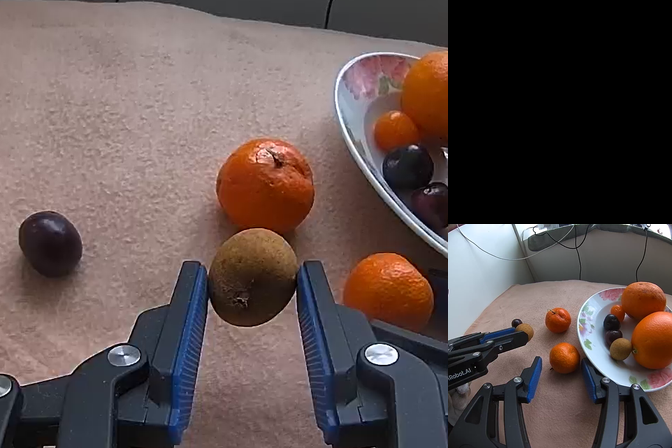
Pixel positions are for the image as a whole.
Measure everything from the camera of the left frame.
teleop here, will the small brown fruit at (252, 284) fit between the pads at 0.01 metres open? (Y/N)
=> N
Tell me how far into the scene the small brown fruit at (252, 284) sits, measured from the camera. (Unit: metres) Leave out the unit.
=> 0.116
